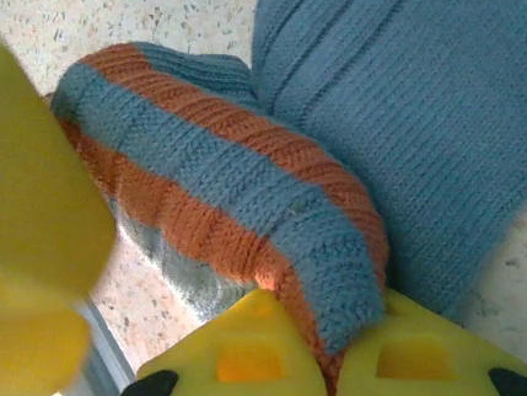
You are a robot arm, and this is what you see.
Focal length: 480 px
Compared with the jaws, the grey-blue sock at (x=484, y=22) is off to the right.
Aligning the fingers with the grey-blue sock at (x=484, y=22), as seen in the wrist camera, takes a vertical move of 50 mm up.
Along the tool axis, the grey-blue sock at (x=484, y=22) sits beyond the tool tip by 28 mm.
